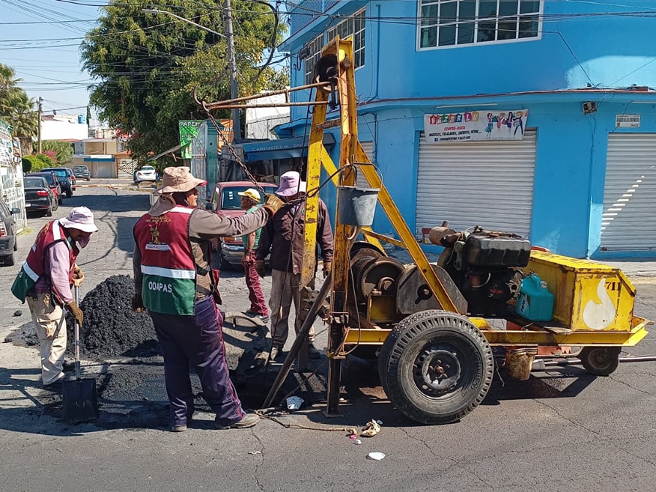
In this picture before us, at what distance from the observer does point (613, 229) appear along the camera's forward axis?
12917 millimetres

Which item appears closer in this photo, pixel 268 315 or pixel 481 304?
pixel 481 304

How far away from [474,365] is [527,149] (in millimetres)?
9323

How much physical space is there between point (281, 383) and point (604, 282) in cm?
293

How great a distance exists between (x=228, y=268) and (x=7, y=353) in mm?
5787

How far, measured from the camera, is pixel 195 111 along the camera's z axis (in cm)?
2499

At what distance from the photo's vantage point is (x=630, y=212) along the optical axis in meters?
12.9

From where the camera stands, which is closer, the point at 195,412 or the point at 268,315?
the point at 195,412

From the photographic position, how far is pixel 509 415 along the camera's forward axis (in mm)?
4853

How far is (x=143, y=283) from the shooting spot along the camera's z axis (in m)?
4.32

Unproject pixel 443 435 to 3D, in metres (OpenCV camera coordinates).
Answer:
(0.90, 1.47, 4.46)

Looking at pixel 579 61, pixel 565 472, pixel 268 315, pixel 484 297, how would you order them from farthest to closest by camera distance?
pixel 579 61 → pixel 268 315 → pixel 484 297 → pixel 565 472

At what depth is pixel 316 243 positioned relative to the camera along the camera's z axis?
18.7 ft

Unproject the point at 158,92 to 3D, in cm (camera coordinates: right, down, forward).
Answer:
(-756, -684, 2530)

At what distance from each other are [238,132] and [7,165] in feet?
23.7

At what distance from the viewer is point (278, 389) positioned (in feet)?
16.4

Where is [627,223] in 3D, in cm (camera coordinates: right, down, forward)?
(673, -51, 1297)

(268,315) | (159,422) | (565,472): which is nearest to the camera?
(565,472)

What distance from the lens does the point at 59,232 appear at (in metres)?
5.16

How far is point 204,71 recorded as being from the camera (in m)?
23.1

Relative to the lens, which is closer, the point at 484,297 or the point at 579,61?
the point at 484,297

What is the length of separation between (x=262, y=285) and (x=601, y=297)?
21.3 ft

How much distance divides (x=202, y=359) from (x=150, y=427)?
2.55 ft
